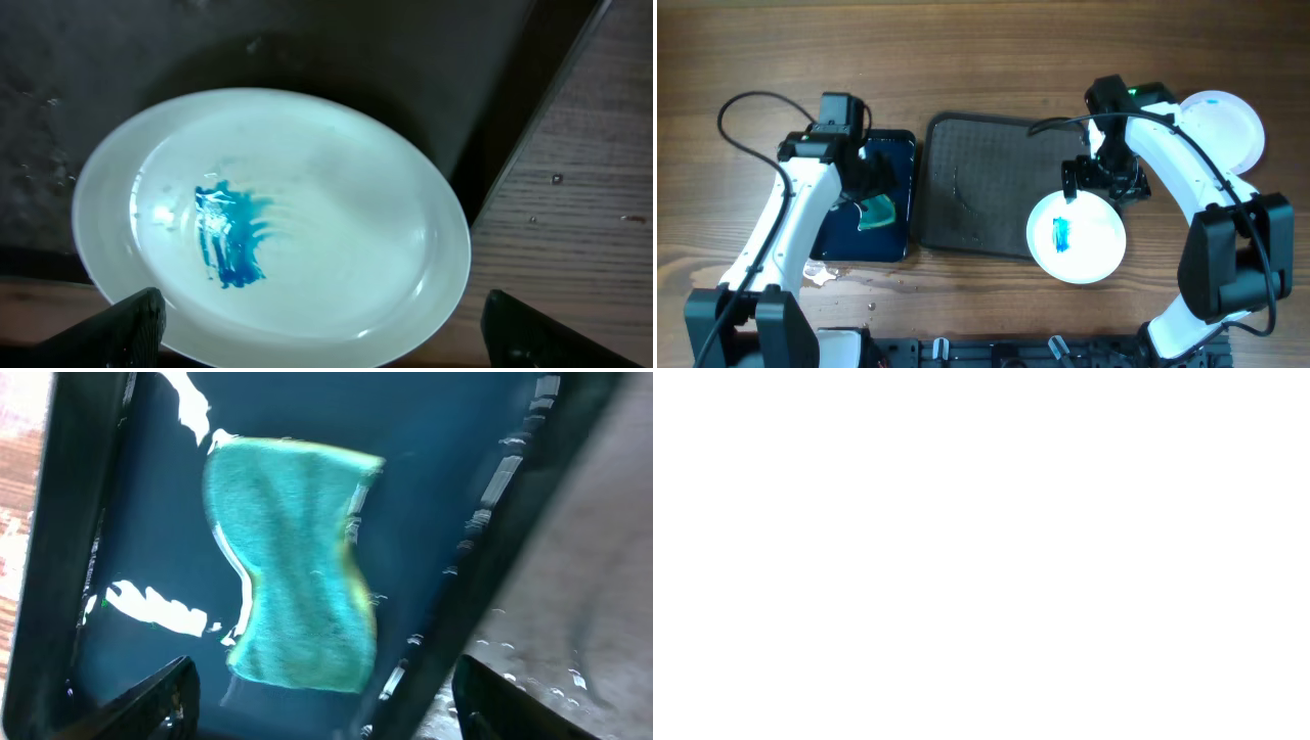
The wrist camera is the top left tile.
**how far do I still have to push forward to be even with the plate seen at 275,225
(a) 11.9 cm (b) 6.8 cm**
b

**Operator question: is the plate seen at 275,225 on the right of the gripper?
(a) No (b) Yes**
a

